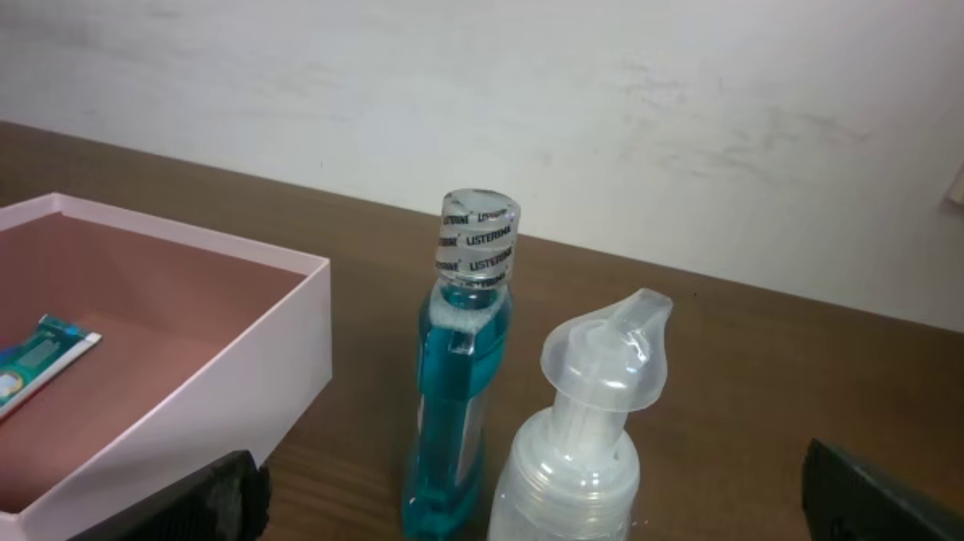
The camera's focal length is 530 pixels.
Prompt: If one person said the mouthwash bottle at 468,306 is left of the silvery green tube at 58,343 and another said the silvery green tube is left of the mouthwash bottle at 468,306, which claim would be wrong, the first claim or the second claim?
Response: the first claim

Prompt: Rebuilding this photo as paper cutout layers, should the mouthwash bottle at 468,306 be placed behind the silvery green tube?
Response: no

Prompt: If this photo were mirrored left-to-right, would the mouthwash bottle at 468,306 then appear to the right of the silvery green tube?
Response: no

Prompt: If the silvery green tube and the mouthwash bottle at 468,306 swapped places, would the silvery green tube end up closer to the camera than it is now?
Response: yes

